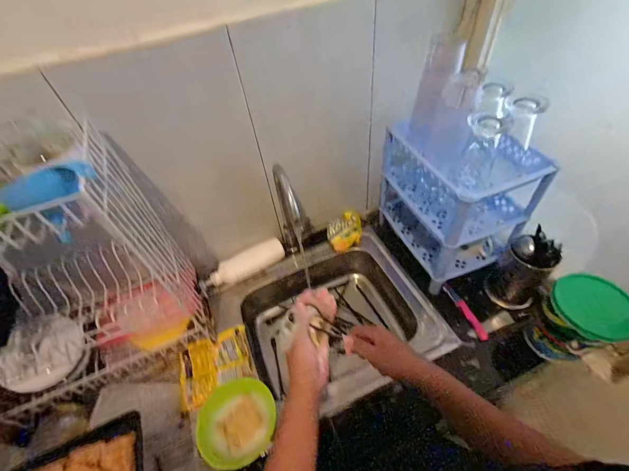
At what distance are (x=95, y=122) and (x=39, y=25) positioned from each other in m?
0.201

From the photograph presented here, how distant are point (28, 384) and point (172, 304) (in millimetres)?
291

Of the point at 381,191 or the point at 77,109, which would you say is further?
the point at 381,191

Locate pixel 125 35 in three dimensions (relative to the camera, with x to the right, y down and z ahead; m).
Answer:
(-0.508, -0.538, 0.808)

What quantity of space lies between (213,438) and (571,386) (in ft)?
2.645

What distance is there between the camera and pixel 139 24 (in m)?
0.821

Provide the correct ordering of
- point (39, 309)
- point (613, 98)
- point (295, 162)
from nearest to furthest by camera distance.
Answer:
1. point (613, 98)
2. point (39, 309)
3. point (295, 162)

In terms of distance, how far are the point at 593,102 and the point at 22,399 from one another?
1296mm

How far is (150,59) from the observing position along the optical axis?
30.57 inches

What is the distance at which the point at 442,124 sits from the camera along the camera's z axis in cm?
63.3

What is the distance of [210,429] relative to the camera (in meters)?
0.594

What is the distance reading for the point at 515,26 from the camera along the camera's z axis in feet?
2.195

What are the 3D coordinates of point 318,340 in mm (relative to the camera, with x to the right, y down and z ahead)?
(7, 185, 532)

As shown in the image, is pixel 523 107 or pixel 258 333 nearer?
pixel 523 107

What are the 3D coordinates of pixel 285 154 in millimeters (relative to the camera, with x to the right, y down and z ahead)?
(-95, -266, 995)

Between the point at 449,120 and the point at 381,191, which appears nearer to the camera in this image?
the point at 449,120

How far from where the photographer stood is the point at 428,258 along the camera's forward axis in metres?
0.835

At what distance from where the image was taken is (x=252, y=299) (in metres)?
0.927

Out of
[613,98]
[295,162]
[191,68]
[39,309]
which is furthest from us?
[295,162]

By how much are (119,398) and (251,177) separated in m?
0.684

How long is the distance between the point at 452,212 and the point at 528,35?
0.408m

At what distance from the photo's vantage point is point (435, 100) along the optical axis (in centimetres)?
62.6

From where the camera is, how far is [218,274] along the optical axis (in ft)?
2.779
